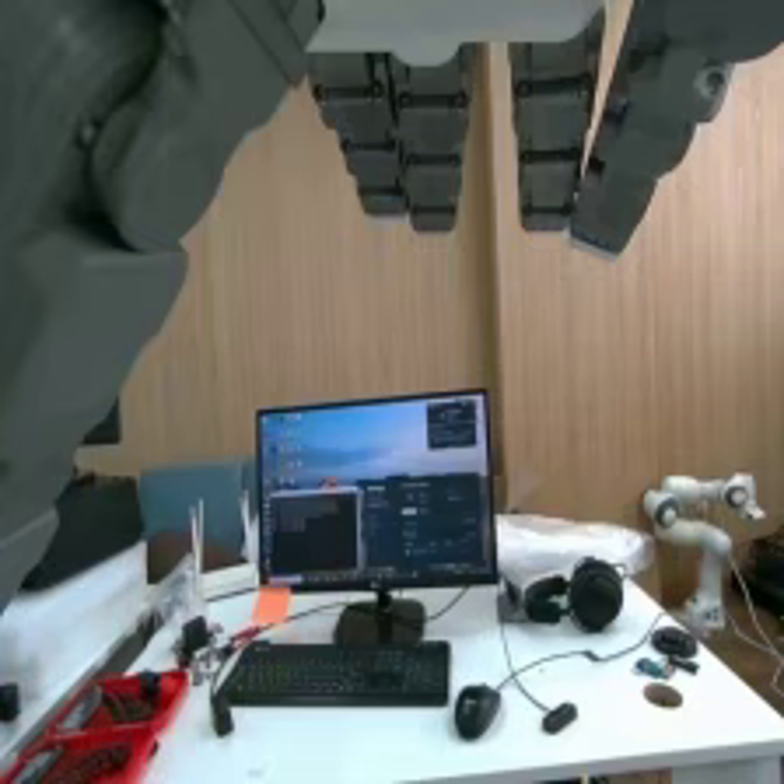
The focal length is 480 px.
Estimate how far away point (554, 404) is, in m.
2.55
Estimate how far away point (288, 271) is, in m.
2.87
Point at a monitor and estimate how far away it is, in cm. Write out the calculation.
Pixel: (383, 495)
Edges: (264, 524), (492, 510)
Span in pixels = sqrt((492 - 264)**2 + (524 - 510)**2) = 228 px
Real span ~ 52.2 cm
Depth = focal length * real span / span in pixels = 480 * 52.2 / 228 = 109.9 cm
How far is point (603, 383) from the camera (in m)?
2.55
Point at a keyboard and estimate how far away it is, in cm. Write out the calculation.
Pixel: (316, 677)
Edges: (232, 673), (449, 673)
Span in pixels = 449 - 232 = 217 px
Real span ~ 43.5 cm
Depth = focal length * real span / span in pixels = 480 * 43.5 / 217 = 96.2 cm
